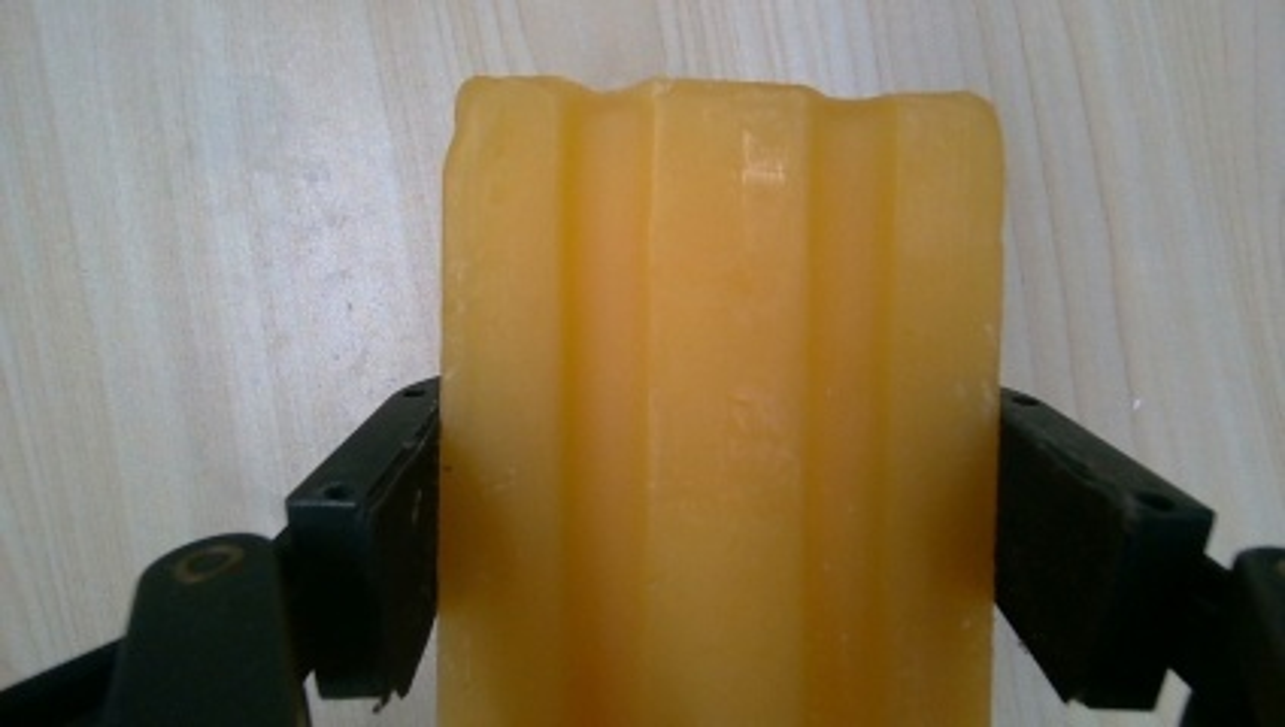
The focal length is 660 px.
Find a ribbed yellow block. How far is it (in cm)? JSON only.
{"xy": [722, 377], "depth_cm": 7.5}
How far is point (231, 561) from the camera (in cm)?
6.3
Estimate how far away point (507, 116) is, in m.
0.08
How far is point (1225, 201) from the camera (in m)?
0.18
